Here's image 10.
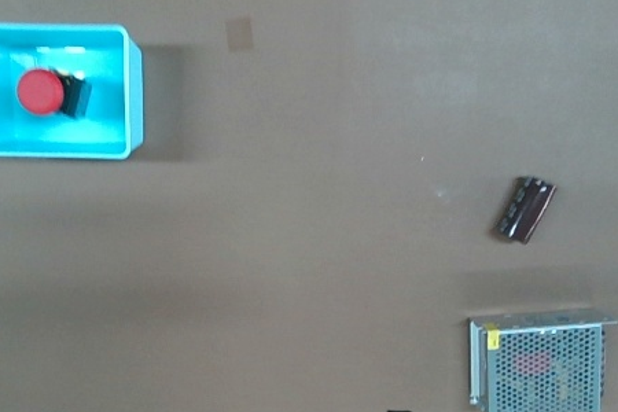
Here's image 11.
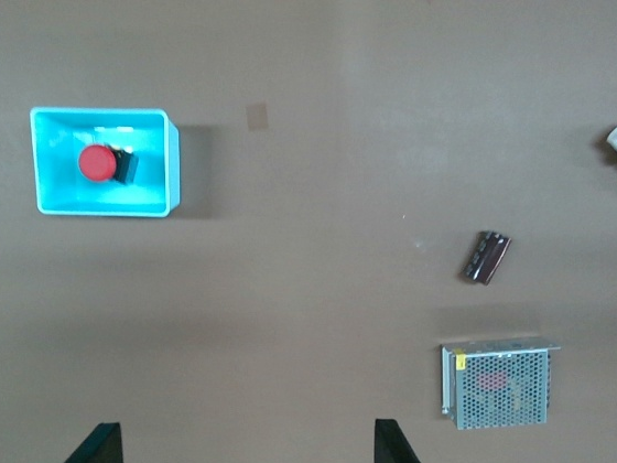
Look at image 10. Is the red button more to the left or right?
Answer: Left
